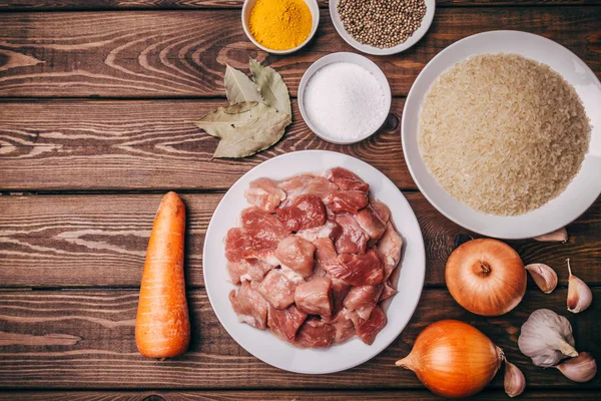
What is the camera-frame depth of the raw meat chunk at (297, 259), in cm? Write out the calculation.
Edge pixels: (277, 245), (313, 267)
Physical size across the view ≈ 4.1 cm
Size in pixels = √((313 - 277)² + (267 - 245)²) = 42 px
Focal length ≈ 660 px
Distance from the camera = focal length × physical size / size in pixels = 660 × 4.1 / 42 = 64.4 cm
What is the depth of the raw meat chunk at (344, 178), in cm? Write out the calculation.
Edge pixels: (327, 171), (368, 192)
Physical size across the view ≈ 4.5 cm
Size in pixels = √((368 - 327)² + (192 - 171)²) = 46 px
Distance from the camera = focal length × physical size / size in pixels = 660 × 4.5 / 46 = 64.6 cm
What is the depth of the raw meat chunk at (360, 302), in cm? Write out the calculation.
Edge pixels: (343, 302), (378, 302)
Physical size across the view ≈ 3.3 cm
Size in pixels = 378 - 343 = 35 px
Distance from the camera = focal length × physical size / size in pixels = 660 × 3.3 / 35 = 62.2 cm
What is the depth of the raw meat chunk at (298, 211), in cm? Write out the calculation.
Edge pixels: (278, 218), (325, 206)
Physical size across the view ≈ 4.7 cm
Size in pixels = √((325 - 278)² + (218 - 206)²) = 49 px
Distance from the camera = focal length × physical size / size in pixels = 660 × 4.7 / 49 = 63.3 cm
